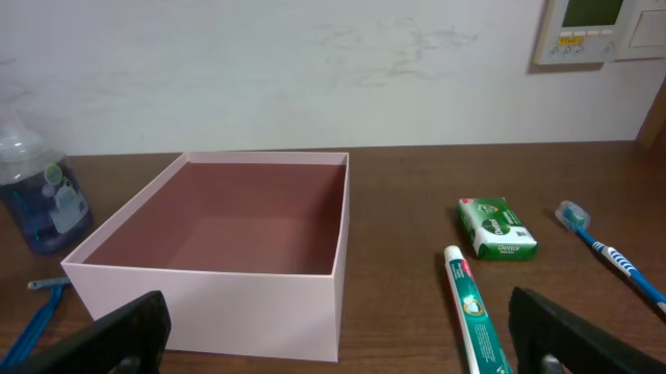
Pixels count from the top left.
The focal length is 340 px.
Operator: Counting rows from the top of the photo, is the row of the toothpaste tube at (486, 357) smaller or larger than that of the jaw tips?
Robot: Larger.
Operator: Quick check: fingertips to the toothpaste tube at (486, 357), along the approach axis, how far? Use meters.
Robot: 0.098 meters.
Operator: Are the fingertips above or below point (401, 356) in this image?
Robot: Above.
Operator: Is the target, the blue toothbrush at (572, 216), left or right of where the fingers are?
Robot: Right.
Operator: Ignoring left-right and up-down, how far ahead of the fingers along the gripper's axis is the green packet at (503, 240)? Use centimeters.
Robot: 21.6 centimeters.
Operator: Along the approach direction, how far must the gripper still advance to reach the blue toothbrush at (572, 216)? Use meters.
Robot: 0.270 meters.
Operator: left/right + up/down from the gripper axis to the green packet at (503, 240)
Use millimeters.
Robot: Right: 174 millimeters, down: 121 millimeters.
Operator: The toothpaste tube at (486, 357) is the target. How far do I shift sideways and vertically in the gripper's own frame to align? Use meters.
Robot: Right: 0.113 meters, down: 0.143 meters.
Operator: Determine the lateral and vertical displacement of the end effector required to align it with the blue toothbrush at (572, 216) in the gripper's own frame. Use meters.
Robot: Right: 0.281 meters, down: 0.123 meters.
